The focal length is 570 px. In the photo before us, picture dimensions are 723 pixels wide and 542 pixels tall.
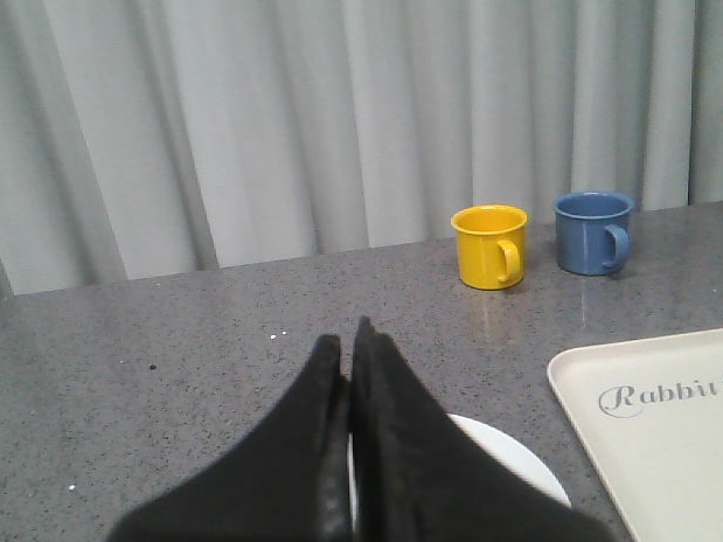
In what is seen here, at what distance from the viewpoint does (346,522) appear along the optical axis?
0.071 metres

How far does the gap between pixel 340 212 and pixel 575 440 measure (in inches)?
16.51

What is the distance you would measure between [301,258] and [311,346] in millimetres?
207

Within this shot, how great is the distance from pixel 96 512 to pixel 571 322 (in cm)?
40.7

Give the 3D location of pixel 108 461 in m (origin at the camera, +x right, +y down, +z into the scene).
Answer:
(-0.191, 0.144, 0.441)

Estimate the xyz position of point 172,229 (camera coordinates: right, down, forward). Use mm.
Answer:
(-238, -52, 719)

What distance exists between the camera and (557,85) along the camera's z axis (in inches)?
26.38

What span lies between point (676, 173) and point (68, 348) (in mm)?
728

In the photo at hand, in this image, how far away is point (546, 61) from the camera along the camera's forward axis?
2.160ft

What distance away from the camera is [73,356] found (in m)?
0.589

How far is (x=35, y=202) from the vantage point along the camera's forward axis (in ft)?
2.286

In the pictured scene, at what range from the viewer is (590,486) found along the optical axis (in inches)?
14.23

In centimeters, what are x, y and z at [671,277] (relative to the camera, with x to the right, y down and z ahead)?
(30.4, 0.6, 57.1)

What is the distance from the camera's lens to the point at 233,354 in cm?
55.1

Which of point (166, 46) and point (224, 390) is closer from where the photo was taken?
point (224, 390)

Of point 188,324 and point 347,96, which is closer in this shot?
point 188,324

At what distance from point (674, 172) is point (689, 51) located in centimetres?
14.0

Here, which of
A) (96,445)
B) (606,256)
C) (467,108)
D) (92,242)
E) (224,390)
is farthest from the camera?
(92,242)

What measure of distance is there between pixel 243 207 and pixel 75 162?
211 mm

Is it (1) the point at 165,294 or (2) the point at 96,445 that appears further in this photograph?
(1) the point at 165,294

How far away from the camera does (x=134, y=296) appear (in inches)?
27.42

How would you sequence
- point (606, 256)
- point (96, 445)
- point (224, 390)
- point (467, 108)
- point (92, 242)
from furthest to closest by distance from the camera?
point (92, 242) → point (467, 108) → point (606, 256) → point (224, 390) → point (96, 445)

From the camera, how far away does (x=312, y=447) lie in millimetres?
76
